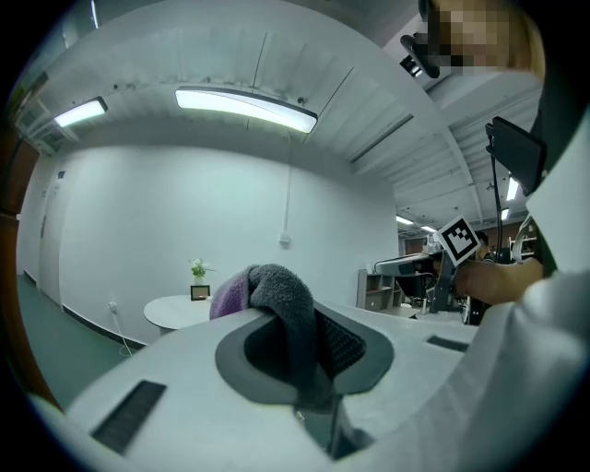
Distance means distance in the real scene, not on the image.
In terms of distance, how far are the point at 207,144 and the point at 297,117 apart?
3.158 ft

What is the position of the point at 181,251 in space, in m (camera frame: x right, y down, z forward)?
(-1.003, 0.140, 0.984)

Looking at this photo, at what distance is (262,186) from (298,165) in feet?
1.67

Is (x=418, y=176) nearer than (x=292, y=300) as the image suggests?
No

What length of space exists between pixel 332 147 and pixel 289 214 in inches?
42.81

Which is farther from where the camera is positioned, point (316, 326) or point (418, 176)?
point (418, 176)

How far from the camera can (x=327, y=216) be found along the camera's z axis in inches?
61.07

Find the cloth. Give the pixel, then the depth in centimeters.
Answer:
(276,295), 8.3 centimeters

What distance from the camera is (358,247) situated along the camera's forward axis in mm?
1670

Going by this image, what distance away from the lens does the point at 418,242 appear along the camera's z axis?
14.305 feet

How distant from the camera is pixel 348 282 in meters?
1.56

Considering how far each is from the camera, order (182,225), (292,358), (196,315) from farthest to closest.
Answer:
(182,225) → (196,315) → (292,358)

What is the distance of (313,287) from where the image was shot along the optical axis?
1390 millimetres

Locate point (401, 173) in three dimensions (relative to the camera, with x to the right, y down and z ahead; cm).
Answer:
(172.0, -102.1, 189.3)

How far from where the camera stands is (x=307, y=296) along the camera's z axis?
88 millimetres

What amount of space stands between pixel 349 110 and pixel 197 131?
1602mm

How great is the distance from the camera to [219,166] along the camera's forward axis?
46.26 inches

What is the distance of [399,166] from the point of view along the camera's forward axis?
1.73 m
